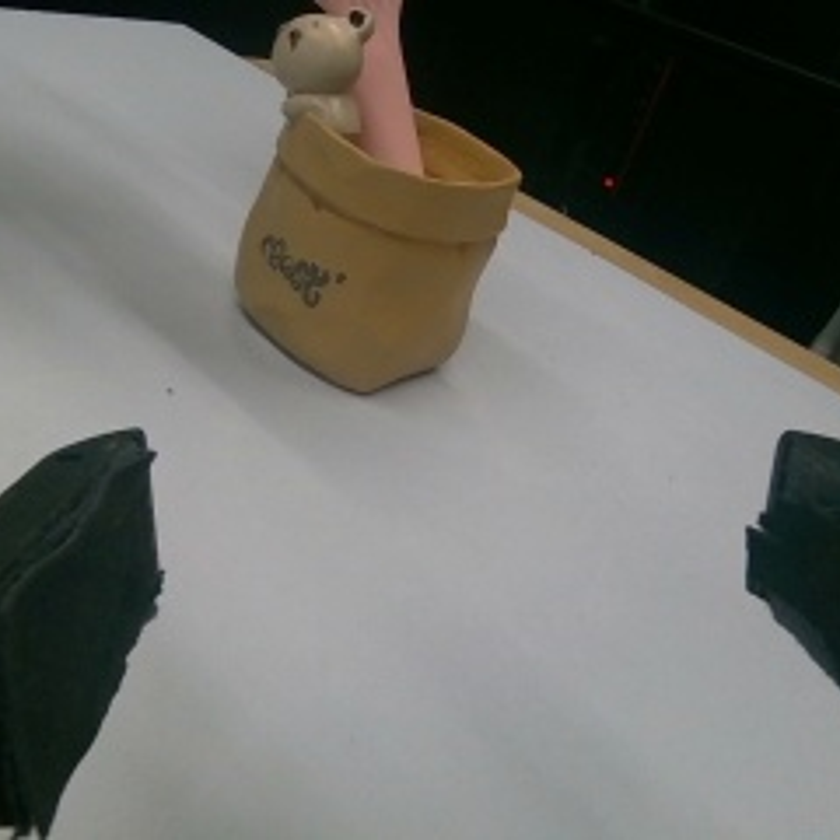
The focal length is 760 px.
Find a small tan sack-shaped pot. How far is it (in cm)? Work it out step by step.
Location: (369, 236)
Edges: (257, 201), (473, 284)
Span in the image = √((473 − 257)² + (284 − 201)²) = 231 px
True span ≈ 7.5 cm
Distance = focal length × true span ÷ span in the image = 760 × 7.5 ÷ 231 = 24.7 cm
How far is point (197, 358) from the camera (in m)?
0.25
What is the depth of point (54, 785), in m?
0.07
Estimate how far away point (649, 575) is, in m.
0.22
